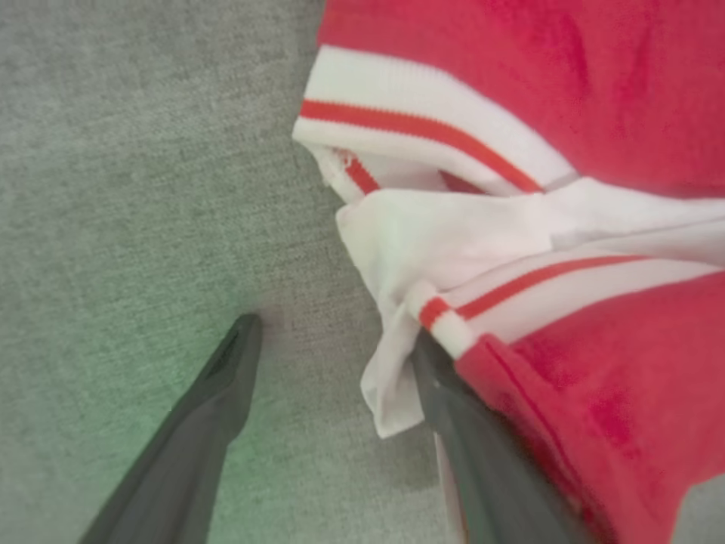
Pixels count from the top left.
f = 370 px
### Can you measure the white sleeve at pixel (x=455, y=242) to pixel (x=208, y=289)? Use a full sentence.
distance from the white sleeve at pixel (x=455, y=242) to pixel (x=208, y=289) is roughly 6.1 centimetres

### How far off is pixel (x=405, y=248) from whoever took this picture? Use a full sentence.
The distance between the lens and pixel (x=405, y=248) is 8.6 centimetres.

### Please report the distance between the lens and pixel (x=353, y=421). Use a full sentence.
The camera is separated from pixel (x=353, y=421) by 10.4 centimetres.

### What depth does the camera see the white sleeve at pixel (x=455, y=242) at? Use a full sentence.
In this image, the depth of the white sleeve at pixel (x=455, y=242) is roughly 9.0 centimetres.

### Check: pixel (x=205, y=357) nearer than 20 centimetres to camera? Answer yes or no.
Yes.

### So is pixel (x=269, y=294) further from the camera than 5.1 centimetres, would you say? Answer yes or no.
Yes.

